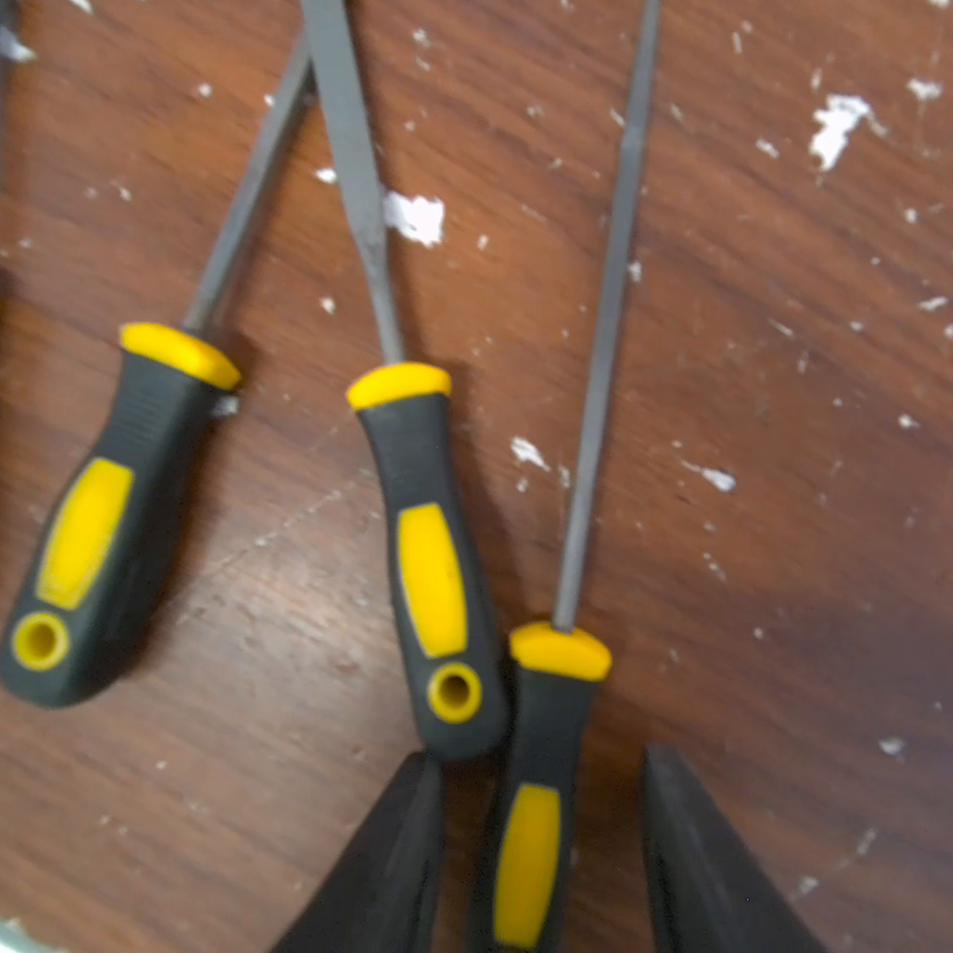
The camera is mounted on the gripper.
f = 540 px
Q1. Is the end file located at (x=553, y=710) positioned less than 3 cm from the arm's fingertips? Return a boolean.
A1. true

